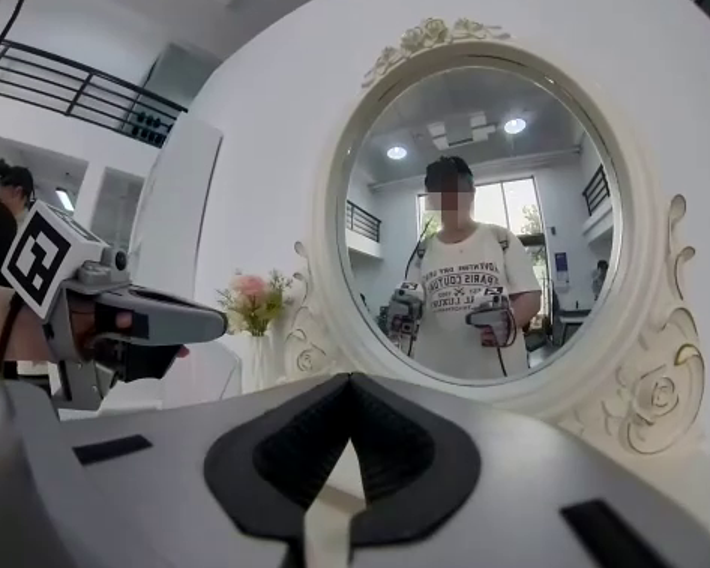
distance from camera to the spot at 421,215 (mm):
361
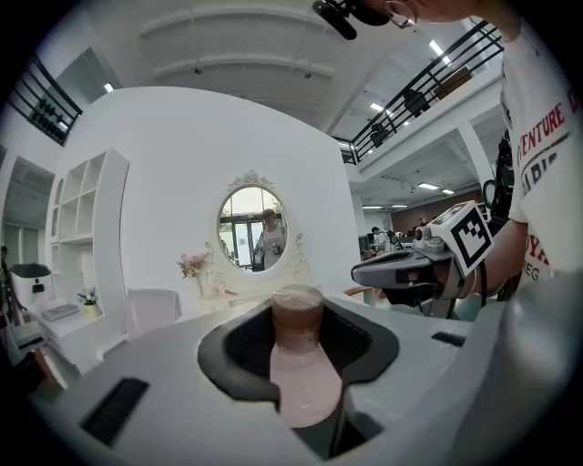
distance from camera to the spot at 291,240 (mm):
914
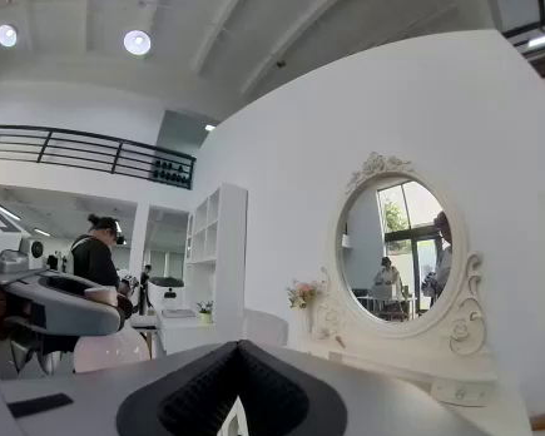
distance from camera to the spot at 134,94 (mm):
3565
